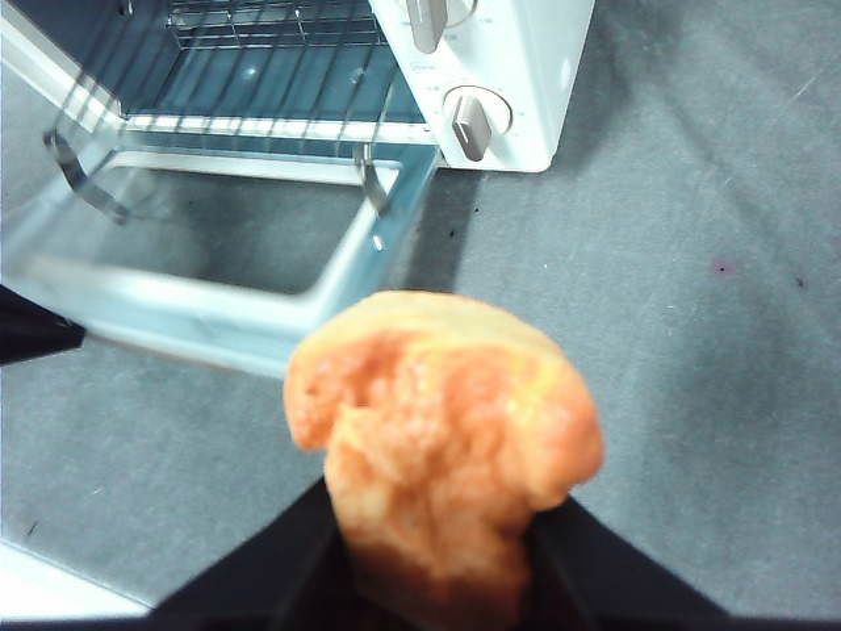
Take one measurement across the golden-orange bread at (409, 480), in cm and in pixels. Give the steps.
Real size ≈ 4.8 cm
Edges: (356, 582), (499, 309)
Size in the image = √((499 − 356)² + (582 − 309)²) = 308 px
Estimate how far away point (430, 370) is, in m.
0.082
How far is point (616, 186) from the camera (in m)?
0.352
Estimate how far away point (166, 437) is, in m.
0.382
